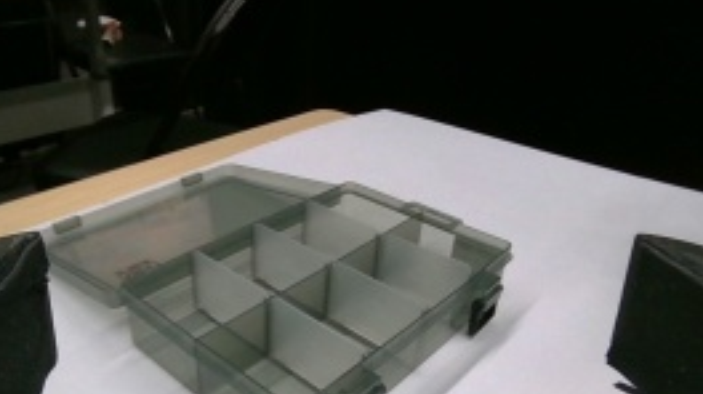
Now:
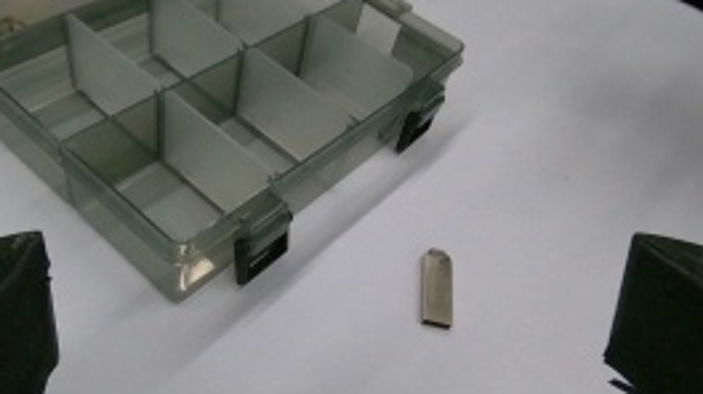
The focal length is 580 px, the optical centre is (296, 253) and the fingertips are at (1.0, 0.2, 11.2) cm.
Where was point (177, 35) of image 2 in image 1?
[275, 260]
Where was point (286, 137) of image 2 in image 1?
[371, 330]
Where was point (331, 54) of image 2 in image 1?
[400, 262]
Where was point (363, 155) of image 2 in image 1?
[439, 341]
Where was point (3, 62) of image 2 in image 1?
[147, 289]
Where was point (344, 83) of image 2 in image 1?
[414, 284]
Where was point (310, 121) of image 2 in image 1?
[390, 313]
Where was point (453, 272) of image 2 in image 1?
out of view
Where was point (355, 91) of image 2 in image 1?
[424, 289]
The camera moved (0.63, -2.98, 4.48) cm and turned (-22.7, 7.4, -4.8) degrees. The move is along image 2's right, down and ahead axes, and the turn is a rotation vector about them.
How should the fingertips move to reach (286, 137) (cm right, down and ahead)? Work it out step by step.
In image 1: (371, 330)
Lens distortion: small
With the camera's turn undone = (371, 330) rotated by (22.7, -7.4, 4.8) degrees = (299, 99)
Shift in y = 99 − 137 = -38 px
Pixels from centre = 99 − 253 = -154 px
Depth = (focal length × move down − pixels from centre × move ahead) / shift = (580 × (-2.98) − (-154) × 4.48) / (-38) = (-1728.4 − (-689.92)) / (-38) = -1038.48 / (-38) = 27.3 cm
Right of the camera = (x − centre x) × depth / focal length = (286 − 296) × 27.3 / 580 = -0.5 cm
Down from the camera = (y − centre y) × depth / focal length = (137 − 253) × 27.3 / 580 = -5.5 cm
Offset = (right, down, depth) − fingertips = (-0.5, -5.5, 27.3) − (1.0, 0.2, 11.2) = (-1.5, -5.7, 16.1) cm
Between the fingers? no
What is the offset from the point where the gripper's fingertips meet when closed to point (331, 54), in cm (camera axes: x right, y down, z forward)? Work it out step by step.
In image 1: (400, 262)
Lens distortion: small
With the camera's turn undone = (400, 262) rotated by (22.7, -7.4, 4.8) degrees = (337, 29)
Shift in y = 29 − 54 = -25 px
Pixels from centre = 29 − 253 = -224 px
Depth = (focal length × move down − pixels from centre × move ahead) / shift = (580 × (-2.98) − (-224) × 4.48) / (-25) = (-1728.4 − (-1003.52)) / (-25) = -724.88 / (-25) = 29.0 cm
Right of the camera = (x − centre x) × depth / focal length = (331 − 296) × 29.0 / 580 = 1.8 cm
Down from the camera = (y − centre y) × depth / focal length = (54 − 253) × 29.0 / 580 = -9.9 cm
Offset = (right, down, depth) − fingertips = (1.8, -9.9, 29.0) − (1.0, 0.2, 11.2) = (0.8, -10.1, 17.8) cm
Between the fingers? no
